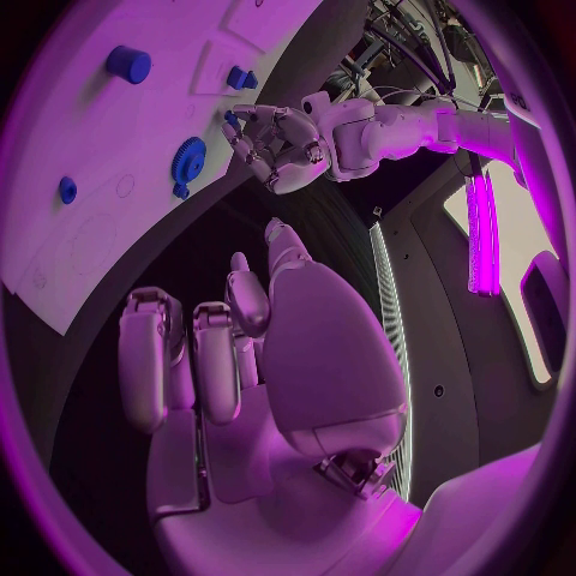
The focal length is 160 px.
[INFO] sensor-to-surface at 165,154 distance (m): 0.14
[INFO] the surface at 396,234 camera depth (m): 2.14
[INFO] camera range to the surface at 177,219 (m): 0.27
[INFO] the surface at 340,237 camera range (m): 1.64
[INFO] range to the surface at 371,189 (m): 2.30
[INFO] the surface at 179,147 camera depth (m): 0.15
